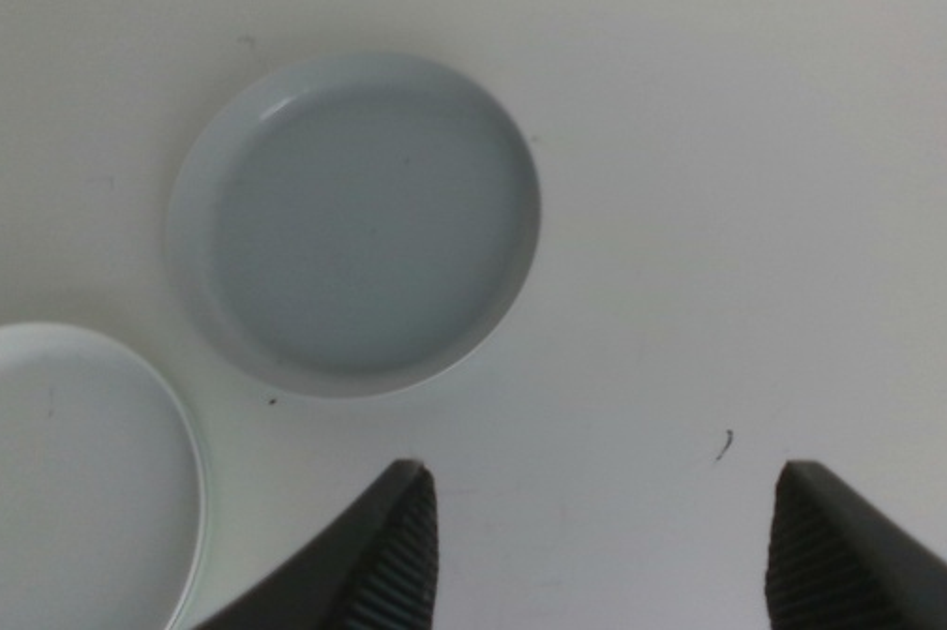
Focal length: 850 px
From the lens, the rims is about 17.0 in away.
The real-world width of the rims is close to 7.2 in.
